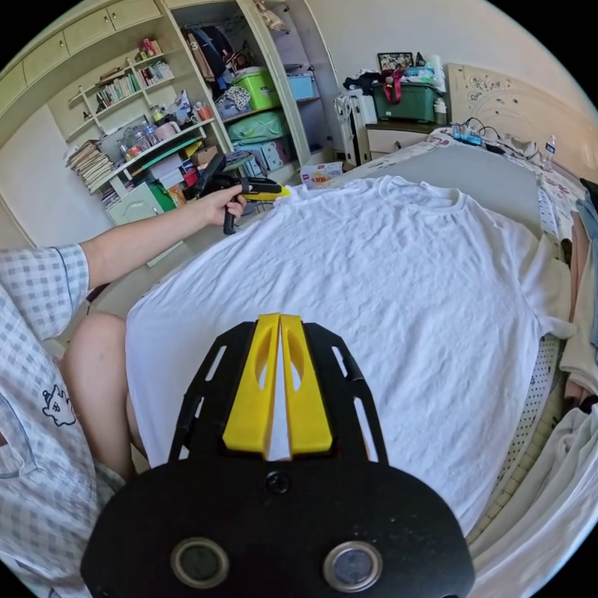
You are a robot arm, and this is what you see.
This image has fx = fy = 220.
Next, the distance between point (272, 229) and point (171, 155). [m]
2.95 m
How distant is point (332, 236) from point (370, 272), in m?
0.16 m
Which is the closer of the two, point (370, 272) or point (145, 212)?
Point (370, 272)
I want to know how far point (332, 236) is from the camera. [m]
0.53 m
From the camera, how far is point (171, 155), in m?
2.30 m
Is point (272, 229) or point (162, 262) the nearer one?
Point (272, 229)
Is point (158, 201) nearer than 1 m to the camera or not? Return a boolean.
False
What distance is there between point (162, 262) and point (158, 201), in m?
0.83 m
